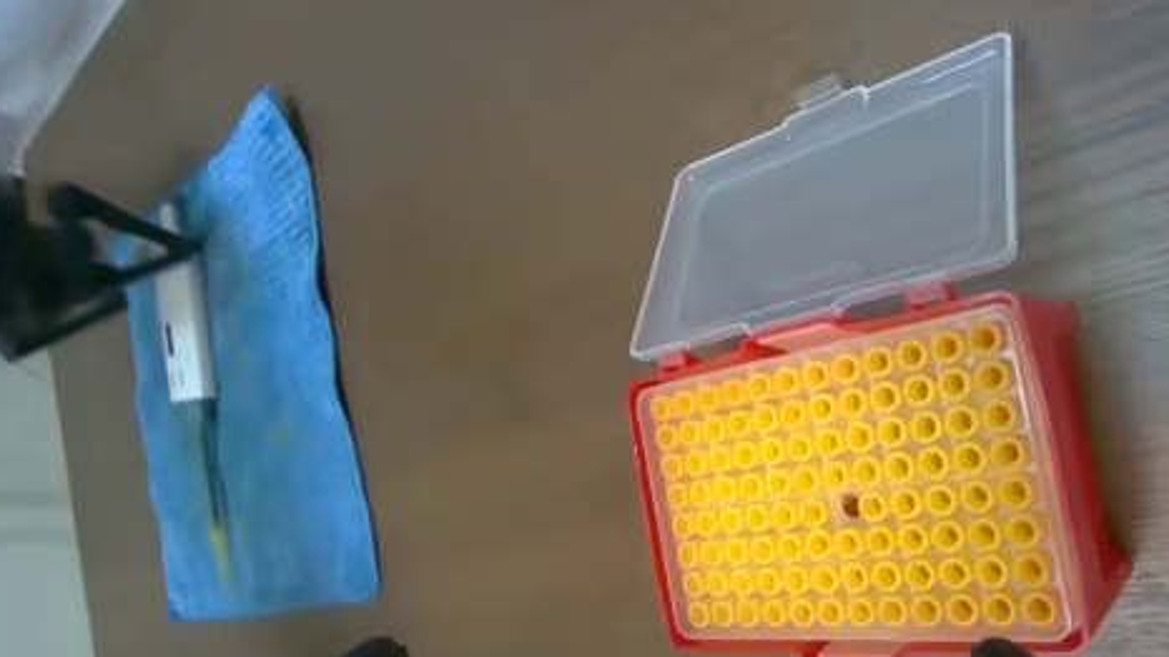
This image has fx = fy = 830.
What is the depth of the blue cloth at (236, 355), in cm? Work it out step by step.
Actual span ≈ 30.3 cm
Edges: (207, 166), (277, 612)
Apparent span = √((277 − 207)² + (612 − 166)²) = 451 px
Distance = focal length × actual span / apparent span = 830 × 30.3 / 451 = 55.8 cm
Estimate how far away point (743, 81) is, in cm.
29.3
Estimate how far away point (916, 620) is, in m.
0.204
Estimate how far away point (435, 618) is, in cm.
43.0
